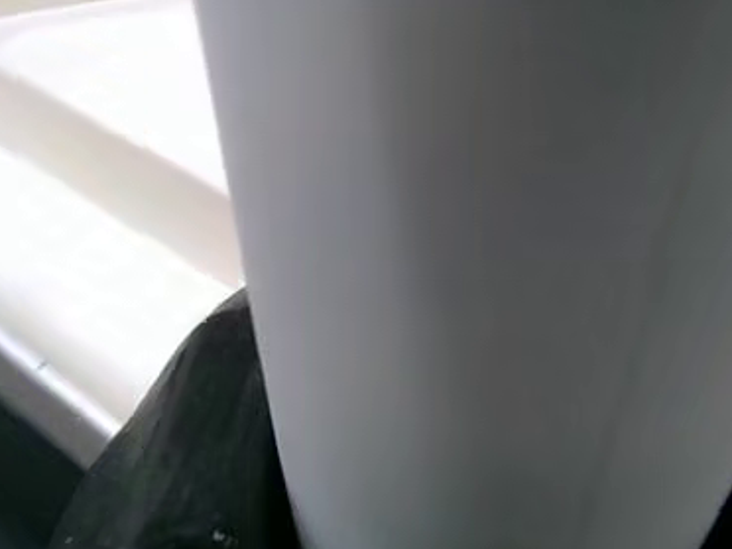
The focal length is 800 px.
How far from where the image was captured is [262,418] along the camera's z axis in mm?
64

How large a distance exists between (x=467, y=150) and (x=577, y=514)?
0.026 m

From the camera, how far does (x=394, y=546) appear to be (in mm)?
58

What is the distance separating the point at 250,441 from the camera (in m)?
0.062

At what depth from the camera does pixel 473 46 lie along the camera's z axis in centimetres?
4.5

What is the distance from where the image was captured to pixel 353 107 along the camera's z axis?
0.050 m

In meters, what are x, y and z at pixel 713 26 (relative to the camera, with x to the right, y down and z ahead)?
(0.020, -0.014, 0.044)

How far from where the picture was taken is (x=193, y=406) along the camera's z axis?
64 mm

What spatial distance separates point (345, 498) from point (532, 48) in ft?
0.110

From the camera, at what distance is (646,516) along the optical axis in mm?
55

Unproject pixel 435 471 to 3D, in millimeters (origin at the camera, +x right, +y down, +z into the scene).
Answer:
(5, 13, 54)

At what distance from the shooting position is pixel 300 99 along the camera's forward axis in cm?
5.1

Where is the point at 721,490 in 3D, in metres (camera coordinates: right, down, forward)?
(0.026, 0.016, 0.058)

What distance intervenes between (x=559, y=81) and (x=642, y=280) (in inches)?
0.62

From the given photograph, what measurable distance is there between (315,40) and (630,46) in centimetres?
1.9

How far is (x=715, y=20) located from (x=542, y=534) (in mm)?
35

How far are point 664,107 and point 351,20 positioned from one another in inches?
0.76

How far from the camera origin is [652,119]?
47 millimetres
